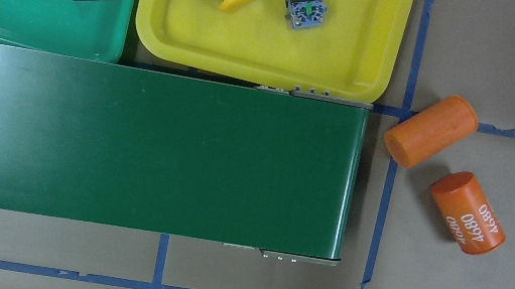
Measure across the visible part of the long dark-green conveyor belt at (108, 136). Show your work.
Physical span ≈ 14.6 cm
Edges: (95, 221), (120, 66)
Span in pixels = √((120 - 95)² + (221 - 66)²) = 157 px
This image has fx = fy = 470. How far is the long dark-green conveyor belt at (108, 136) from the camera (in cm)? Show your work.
Distance from the camera = focal length · physical span / span in pixels = 470 · 14.6 / 157 = 43.7 cm
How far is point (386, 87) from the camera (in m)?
0.508
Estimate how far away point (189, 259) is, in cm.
52.5
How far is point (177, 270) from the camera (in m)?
0.527
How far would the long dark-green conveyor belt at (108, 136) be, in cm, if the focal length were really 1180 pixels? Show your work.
Distance from the camera = focal length · physical span / span in pixels = 1180 · 14.6 / 157 = 109.7 cm
